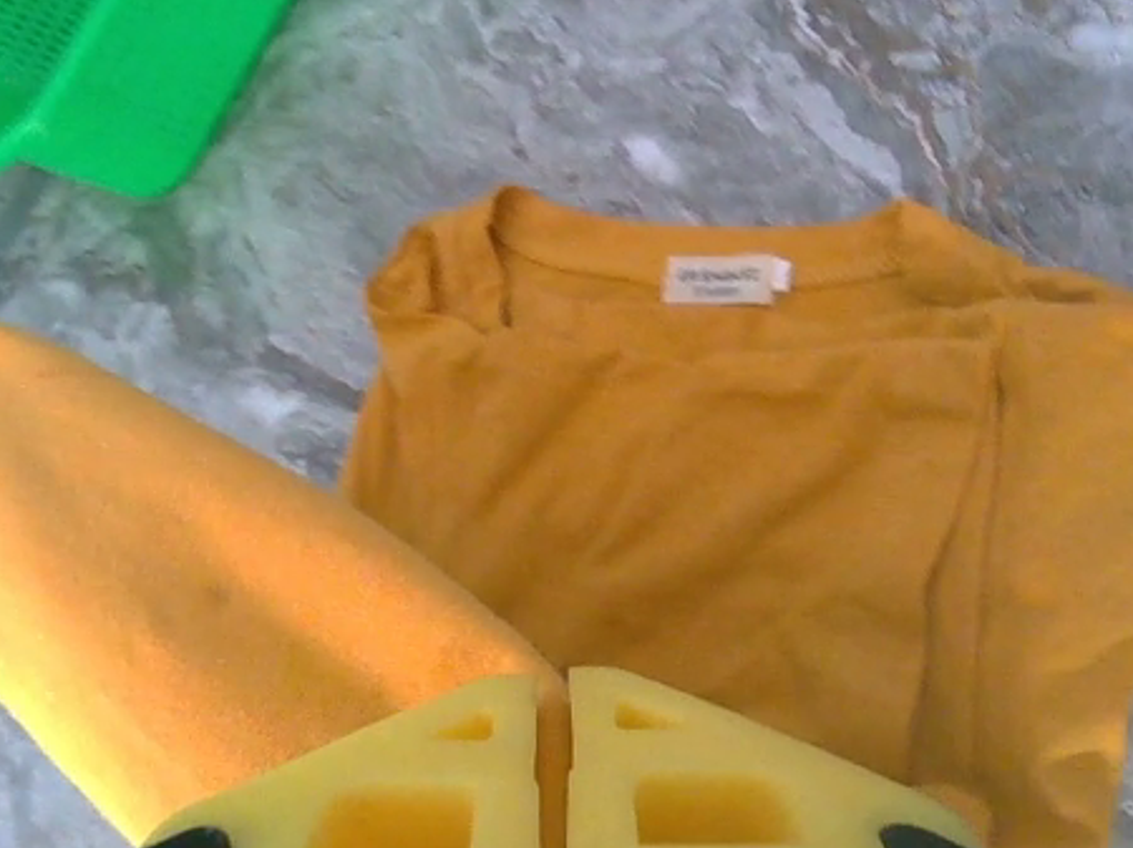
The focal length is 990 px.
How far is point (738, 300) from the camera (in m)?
0.320
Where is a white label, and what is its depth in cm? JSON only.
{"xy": [698, 278], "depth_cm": 33.3}
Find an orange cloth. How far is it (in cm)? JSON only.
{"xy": [877, 509], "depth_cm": 26.2}
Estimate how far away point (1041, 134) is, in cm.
29.2
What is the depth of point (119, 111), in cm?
47.3
